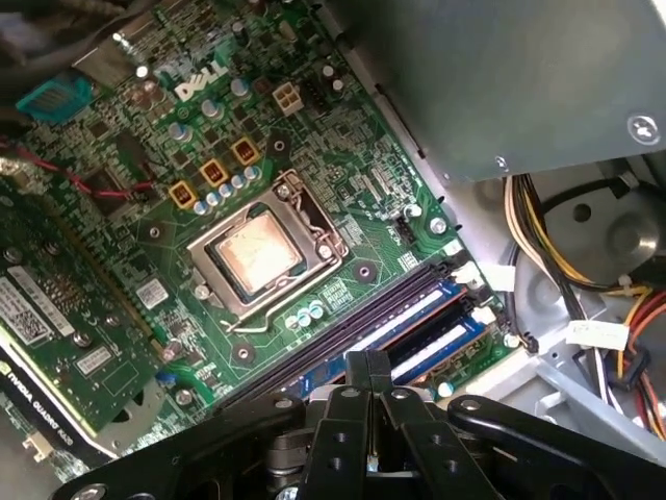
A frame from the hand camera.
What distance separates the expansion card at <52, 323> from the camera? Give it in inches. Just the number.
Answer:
6.0
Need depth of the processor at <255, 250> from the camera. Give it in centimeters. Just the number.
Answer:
20.0
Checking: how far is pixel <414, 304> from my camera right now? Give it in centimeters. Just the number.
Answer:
19.7
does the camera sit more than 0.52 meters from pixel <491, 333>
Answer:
No
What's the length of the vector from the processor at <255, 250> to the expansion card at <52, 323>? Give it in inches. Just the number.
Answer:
3.4
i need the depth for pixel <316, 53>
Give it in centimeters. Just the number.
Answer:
19.6
